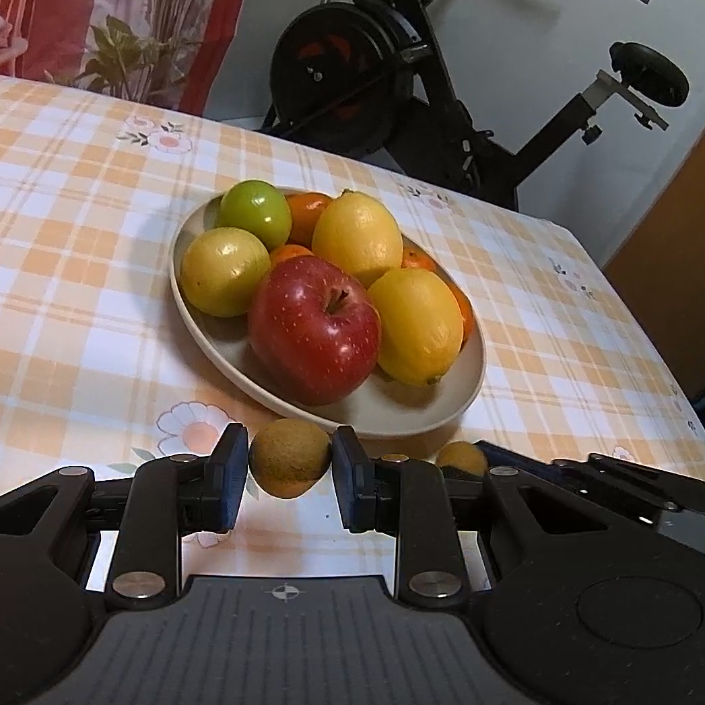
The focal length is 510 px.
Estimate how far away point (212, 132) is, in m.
0.429
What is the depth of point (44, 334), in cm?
22.4
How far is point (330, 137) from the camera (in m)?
1.383
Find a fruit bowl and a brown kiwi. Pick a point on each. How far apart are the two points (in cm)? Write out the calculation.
Fruit bowl: at (459, 400), depth ~ 25.9 cm
Brown kiwi: at (289, 459), depth ~ 14.3 cm
Gap in the image plane ~ 9.3 cm
Depth gap = 25.9 - 14.3 = 11.6 cm
Total distance = sqrt(gap in the image plane**2 + depth gap**2) = sqrt(9.3**2 + 11.6**2) = 14.9 cm
